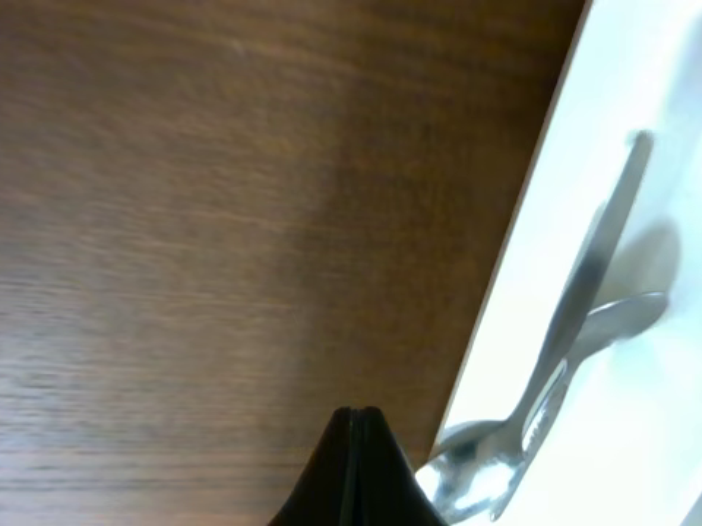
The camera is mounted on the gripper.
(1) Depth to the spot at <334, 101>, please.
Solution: About 135 millimeters.
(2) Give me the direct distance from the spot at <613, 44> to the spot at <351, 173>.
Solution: About 83 millimeters.
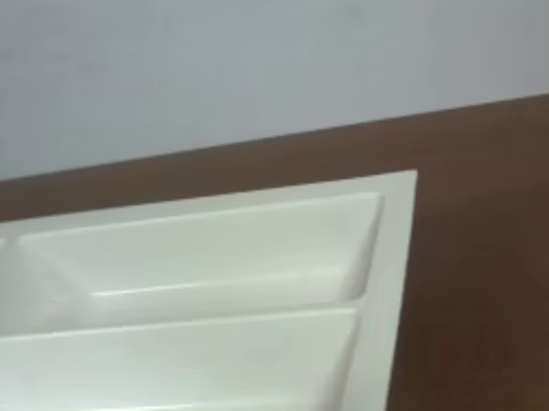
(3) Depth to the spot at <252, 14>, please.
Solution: About 591 millimeters.
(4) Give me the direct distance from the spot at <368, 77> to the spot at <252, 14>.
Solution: About 108 millimeters.
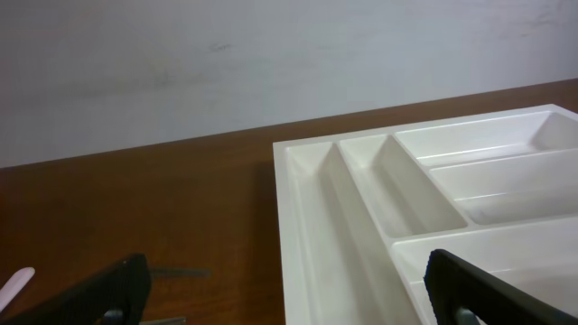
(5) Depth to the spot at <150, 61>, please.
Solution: About 535 millimeters.
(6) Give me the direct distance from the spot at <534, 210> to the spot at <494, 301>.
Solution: About 349 millimeters.
